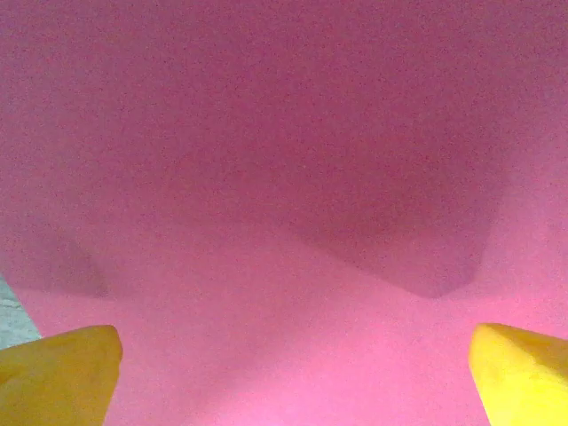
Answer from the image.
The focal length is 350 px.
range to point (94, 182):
8.8 cm
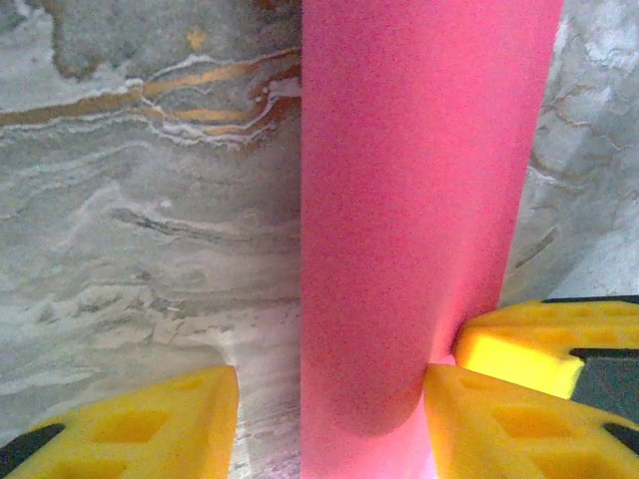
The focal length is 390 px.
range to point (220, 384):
8.1 cm
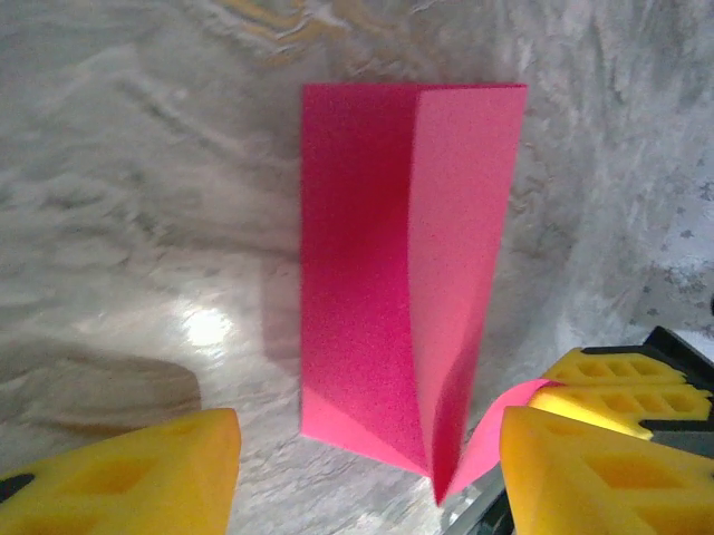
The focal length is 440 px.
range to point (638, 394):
16.7 cm
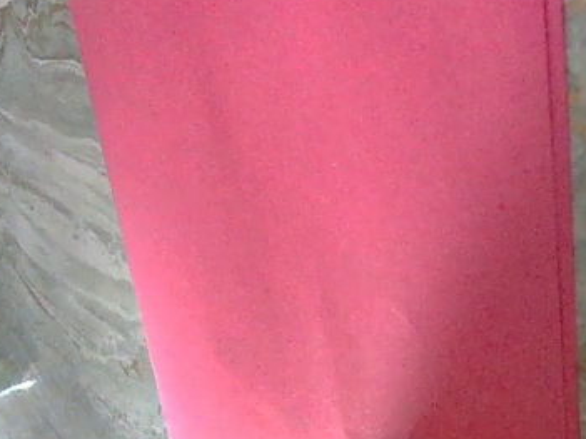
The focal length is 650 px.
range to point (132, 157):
13.2 cm
